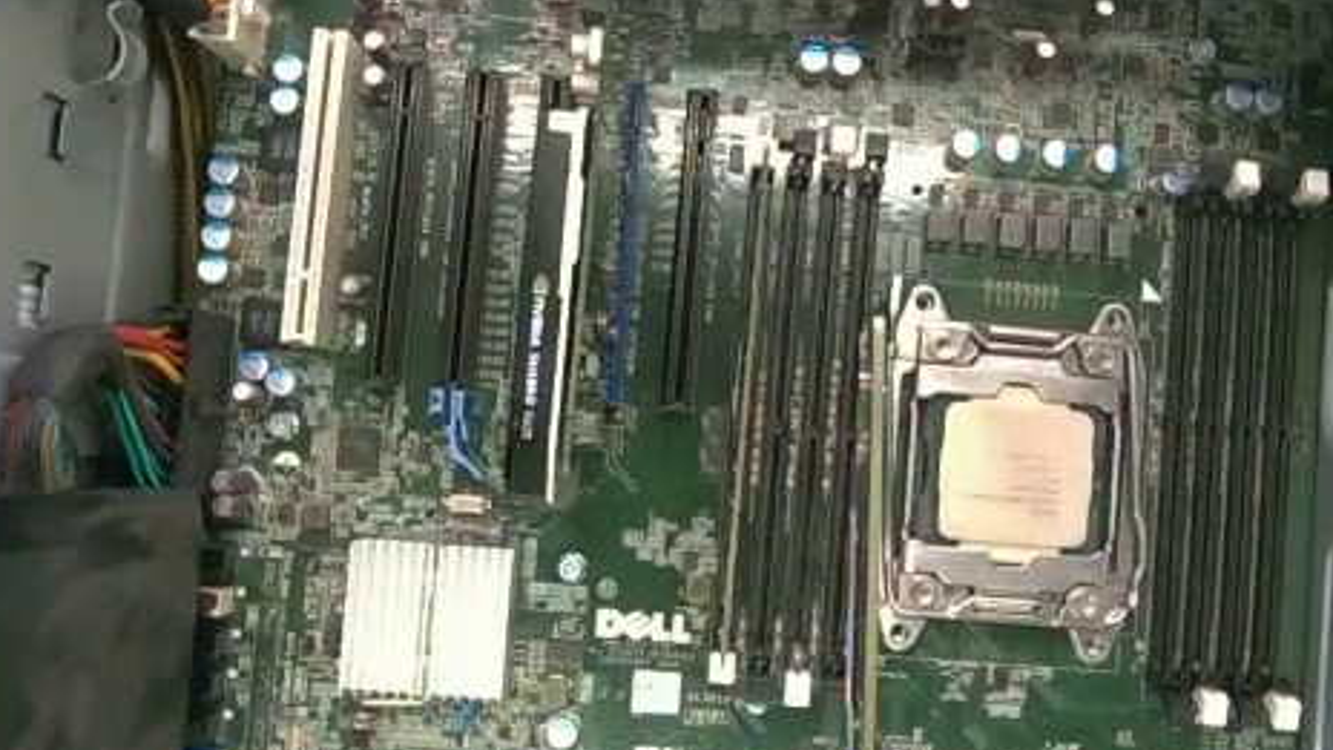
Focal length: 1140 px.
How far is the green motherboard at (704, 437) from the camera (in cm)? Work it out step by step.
Real size ≈ 26.5 cm
Opposite edges: (235, 420), (1171, 455)
Size in the image = √((1171 − 235)² + (455 − 420)²) = 937 px
Depth = focal length × real size / size in the image = 1140 × 26.5 / 937 = 32.2 cm
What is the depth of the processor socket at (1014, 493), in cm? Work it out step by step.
Real size ≈ 8.3 cm
Opposite edges: (1011, 623), (1019, 330)
Size in the image = √((1019 − 1011)² + (623 − 330)²) = 293 px
Depth = focal length × real size / size in the image = 1140 × 8.3 / 293 = 32.3 cm
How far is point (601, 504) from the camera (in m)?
0.320
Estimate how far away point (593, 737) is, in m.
0.317
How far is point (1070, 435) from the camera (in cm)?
32.2
